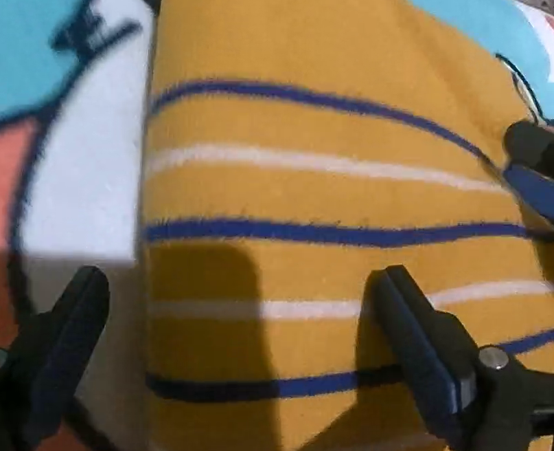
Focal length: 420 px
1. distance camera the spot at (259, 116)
4.6 inches, roughly.
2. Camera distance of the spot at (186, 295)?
Estimated at 4.1 inches.
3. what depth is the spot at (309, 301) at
4.3 inches, roughly.
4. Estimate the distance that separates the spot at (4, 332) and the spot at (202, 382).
They're about 3.0 inches apart.
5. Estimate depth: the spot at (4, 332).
That's 4.7 inches.
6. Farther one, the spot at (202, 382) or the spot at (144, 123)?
The farther one is the spot at (144, 123).
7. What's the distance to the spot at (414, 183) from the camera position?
5.1 inches from the camera.
